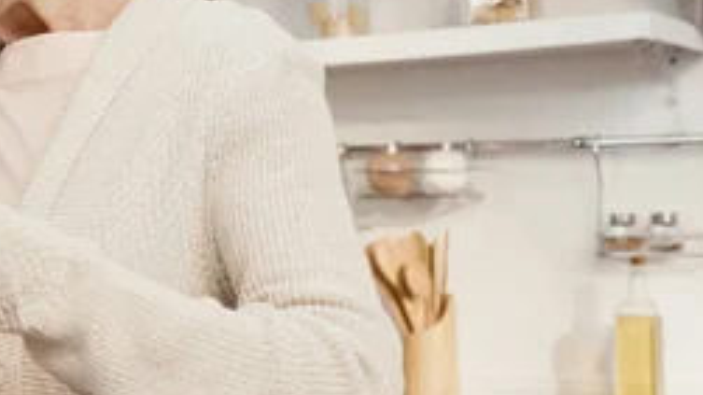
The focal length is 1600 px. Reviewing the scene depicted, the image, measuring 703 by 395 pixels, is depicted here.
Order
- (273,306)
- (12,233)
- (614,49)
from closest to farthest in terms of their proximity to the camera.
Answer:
1. (12,233)
2. (273,306)
3. (614,49)

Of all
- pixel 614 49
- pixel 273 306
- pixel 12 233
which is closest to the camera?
pixel 12 233

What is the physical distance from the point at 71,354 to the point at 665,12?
181 centimetres

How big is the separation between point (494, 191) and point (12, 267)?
1.88m

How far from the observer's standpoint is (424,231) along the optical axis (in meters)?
2.91

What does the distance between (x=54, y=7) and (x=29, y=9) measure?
3 cm

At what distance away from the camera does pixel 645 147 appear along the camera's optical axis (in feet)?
8.84

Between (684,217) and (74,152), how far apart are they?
5.17ft

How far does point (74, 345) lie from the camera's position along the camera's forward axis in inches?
41.1

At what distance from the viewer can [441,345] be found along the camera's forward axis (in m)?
2.69

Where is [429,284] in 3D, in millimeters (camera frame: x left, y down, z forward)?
(-130, 144, 2693)

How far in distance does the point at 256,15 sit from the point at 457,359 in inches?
59.2

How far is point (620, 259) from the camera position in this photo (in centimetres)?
270

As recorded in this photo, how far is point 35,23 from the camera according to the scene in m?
1.47

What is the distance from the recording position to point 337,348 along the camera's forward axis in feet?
3.83

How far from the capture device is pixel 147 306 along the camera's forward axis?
41.8 inches

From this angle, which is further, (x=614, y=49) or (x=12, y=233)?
(x=614, y=49)

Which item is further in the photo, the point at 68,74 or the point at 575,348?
the point at 575,348

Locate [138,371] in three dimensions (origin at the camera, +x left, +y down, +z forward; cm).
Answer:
(14, 12, 107)

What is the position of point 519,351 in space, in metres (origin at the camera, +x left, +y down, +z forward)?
(-0.29, 0.27, 2.80)

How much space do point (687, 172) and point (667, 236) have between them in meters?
0.15

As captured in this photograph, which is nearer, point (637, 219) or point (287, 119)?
point (287, 119)

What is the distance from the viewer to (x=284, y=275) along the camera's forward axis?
4.01ft
